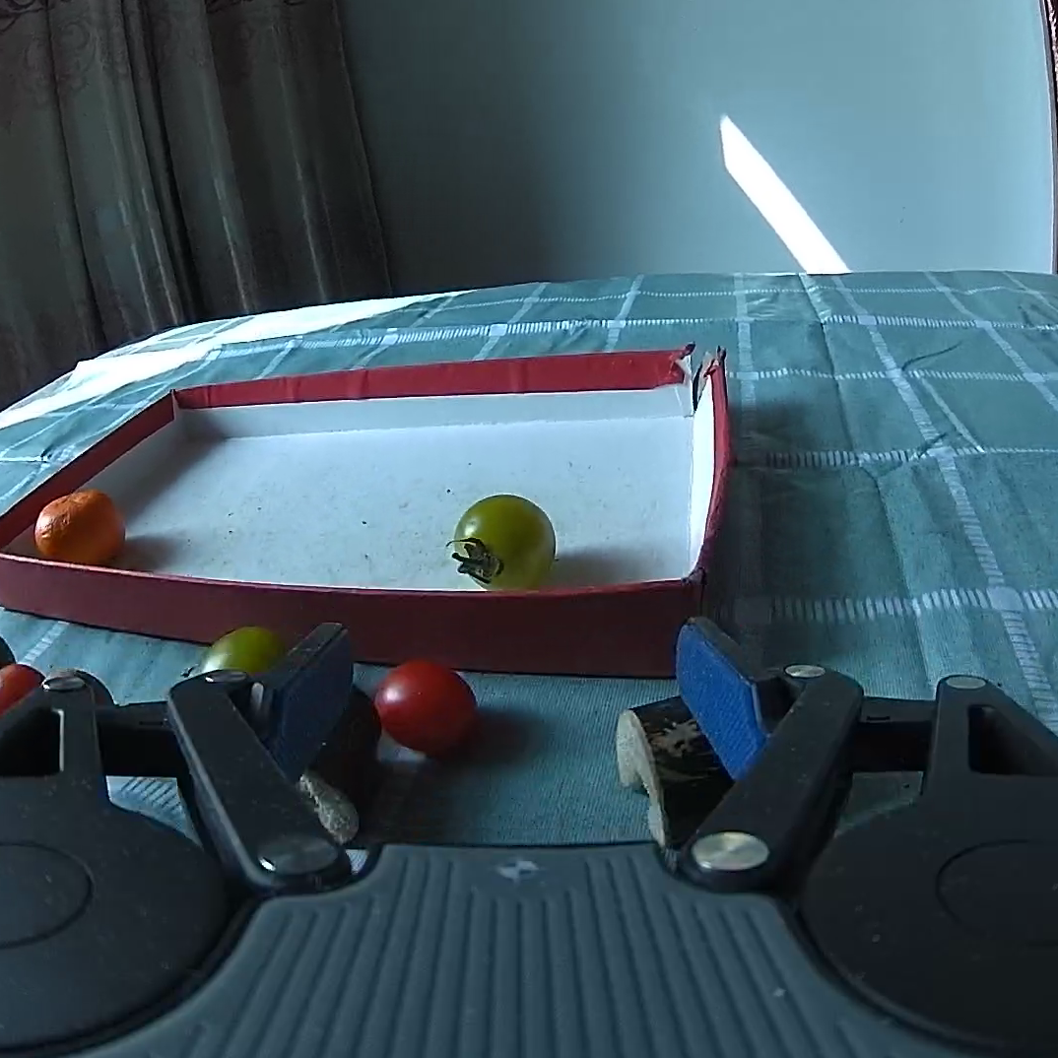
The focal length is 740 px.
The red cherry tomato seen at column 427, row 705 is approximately 1.0 inches in width.
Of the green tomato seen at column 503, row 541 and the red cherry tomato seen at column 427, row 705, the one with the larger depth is the green tomato.
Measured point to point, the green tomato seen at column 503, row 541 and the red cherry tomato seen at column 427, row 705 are 2.7 inches apart.
